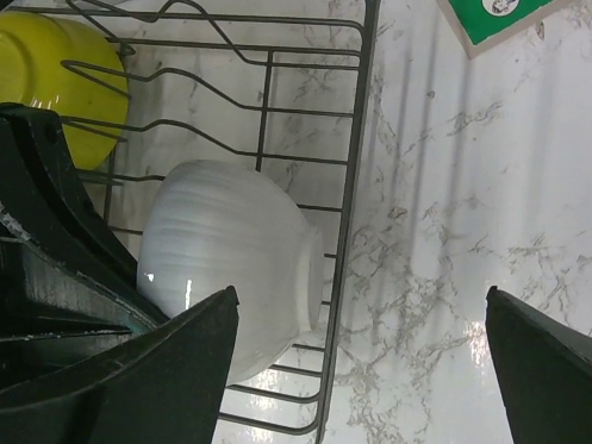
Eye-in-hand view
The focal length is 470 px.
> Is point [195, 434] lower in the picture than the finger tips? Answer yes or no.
yes
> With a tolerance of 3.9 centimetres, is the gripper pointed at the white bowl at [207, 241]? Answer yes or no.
no
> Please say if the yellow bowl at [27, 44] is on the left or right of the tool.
left
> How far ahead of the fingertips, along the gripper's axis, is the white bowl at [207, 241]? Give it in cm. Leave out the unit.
4
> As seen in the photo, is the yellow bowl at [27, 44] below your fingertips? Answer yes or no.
no
